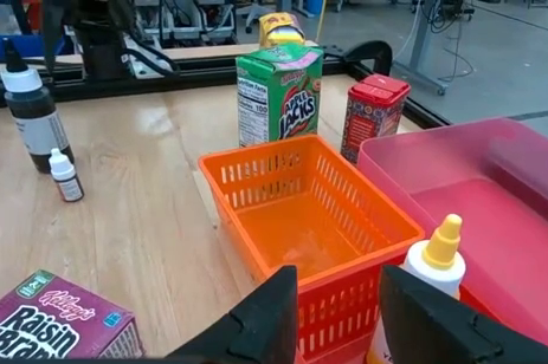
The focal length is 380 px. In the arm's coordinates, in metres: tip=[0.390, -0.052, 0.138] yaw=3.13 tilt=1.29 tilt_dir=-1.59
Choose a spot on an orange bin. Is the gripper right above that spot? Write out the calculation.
Orange bin: at (298, 219)
Going straight down, the gripper lands: below the image
Gap right in the image ≈ -0.008 m
Gap up in the image ≈ 0.195 m
Image right, in the arm's axes = (cos(yaw), sin(yaw)) = (cos(3.13), sin(3.13)) = (-1.000, 0.012)
Image up, in the arm's axes = (-sin(yaw), cos(yaw)) = (-0.012, -1.000)
Move = gap right × image right + gap up × image up = -0.008 × (-1.000, 0.012) + 0.195 × (-0.012, -1.000) = (0.006, -0.195) m
New position = tip + move = (0.390, -0.052) + (0.006, -0.195) = (0.396, -0.247) m
Distance to move = √(0.006² + (-0.195)²) = 0.195 m
Lined up (within 0.02 m)? 0.195 ≥ 0.02, so no
